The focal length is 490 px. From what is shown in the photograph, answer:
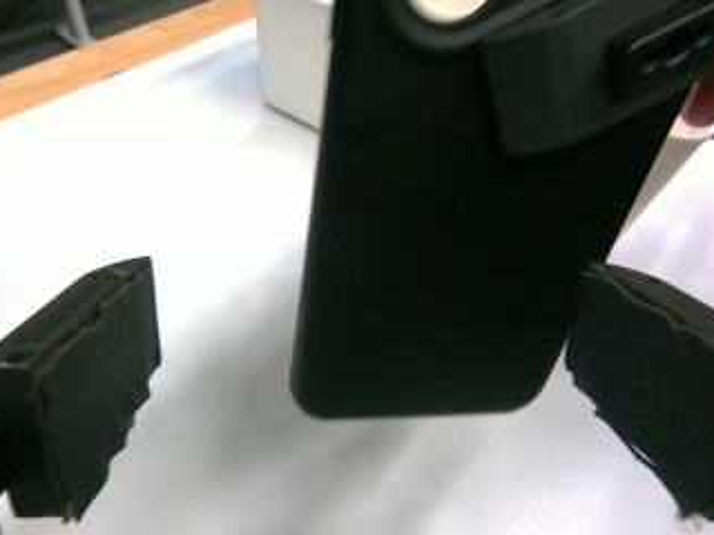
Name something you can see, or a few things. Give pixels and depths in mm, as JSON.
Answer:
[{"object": "case", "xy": [449, 244], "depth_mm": 108}]

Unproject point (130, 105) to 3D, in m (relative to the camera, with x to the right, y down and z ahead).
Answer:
(-0.172, -0.123, 0.354)

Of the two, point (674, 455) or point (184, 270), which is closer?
point (674, 455)

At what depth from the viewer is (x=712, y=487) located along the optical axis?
0.221 feet

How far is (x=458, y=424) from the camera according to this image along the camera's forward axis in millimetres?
224

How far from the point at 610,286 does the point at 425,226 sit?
0.118 ft

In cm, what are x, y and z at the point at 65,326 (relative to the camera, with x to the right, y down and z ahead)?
(-4.3, 0.9, 6.7)

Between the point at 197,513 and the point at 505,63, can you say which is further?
the point at 197,513

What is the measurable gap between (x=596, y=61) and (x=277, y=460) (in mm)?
180

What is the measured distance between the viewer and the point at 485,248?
0.365 feet

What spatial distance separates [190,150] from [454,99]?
0.897ft

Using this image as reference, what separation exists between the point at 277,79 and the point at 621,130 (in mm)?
281

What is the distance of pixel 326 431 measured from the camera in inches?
8.39

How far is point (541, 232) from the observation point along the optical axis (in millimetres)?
113

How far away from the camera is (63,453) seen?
0.063m

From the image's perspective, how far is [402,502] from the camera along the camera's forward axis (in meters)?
0.199

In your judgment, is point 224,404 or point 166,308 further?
point 166,308

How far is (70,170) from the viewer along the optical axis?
0.984 ft
